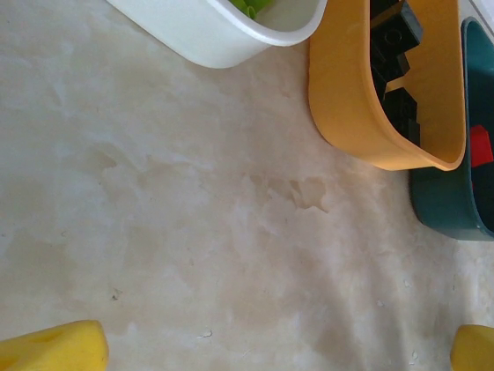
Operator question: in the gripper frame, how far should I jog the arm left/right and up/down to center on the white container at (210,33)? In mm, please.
The gripper should go 35 millimeters to the left and 78 millimeters up.

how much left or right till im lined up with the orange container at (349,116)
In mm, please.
Looks like 50 millimeters to the right.

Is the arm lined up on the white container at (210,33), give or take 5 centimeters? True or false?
False

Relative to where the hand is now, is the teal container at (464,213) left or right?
My answer: right.

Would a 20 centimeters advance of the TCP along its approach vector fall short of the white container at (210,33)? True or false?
False

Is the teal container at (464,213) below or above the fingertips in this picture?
In the picture, the teal container at (464,213) is above the fingertips.

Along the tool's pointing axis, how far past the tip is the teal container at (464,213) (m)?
Estimated 0.23 meters.

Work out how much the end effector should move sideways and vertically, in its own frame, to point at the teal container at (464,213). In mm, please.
Aligning the claw with the teal container at (464,213) in the gripper's frame takes 177 millimeters to the right and 71 millimeters down.

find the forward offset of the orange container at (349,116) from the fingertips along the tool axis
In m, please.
Approx. 0.18 meters.

